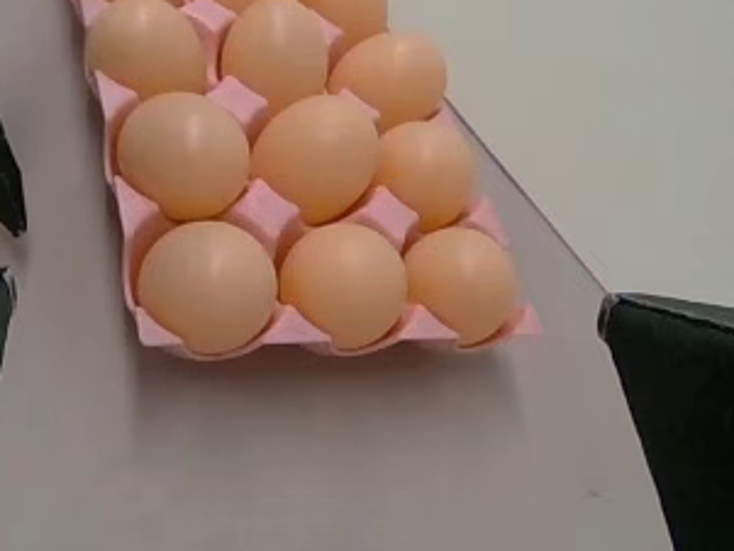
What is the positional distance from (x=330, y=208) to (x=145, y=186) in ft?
0.21

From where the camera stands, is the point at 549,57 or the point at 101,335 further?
the point at 549,57

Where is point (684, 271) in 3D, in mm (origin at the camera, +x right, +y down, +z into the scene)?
(132, -2, 424)

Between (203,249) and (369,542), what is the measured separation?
0.312 ft

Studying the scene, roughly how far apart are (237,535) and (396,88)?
17.9cm

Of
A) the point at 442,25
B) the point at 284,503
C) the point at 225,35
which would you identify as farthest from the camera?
the point at 442,25

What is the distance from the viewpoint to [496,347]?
1.158 ft

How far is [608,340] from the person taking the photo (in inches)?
4.21

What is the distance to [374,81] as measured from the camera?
0.36 metres

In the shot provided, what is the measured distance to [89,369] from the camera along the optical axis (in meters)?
0.28

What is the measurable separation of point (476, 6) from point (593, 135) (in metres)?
0.10

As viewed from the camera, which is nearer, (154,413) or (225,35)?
(154,413)

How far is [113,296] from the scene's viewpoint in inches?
11.68

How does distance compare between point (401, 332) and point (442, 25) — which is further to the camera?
point (442, 25)

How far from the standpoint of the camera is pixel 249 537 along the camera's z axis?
261 millimetres

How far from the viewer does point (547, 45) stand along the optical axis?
513mm

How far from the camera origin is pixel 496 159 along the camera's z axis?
42.7cm

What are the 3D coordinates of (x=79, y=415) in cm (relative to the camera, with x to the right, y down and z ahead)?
(-8.0, 3.9, 26.3)

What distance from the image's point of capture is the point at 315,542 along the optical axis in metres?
0.27

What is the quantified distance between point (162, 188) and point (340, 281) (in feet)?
0.20

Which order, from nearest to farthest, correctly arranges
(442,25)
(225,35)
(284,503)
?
(284,503), (225,35), (442,25)

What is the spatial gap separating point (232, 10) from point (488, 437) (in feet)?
0.60

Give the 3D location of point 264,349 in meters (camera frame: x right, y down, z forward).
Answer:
(-0.033, 0.024, 0.309)
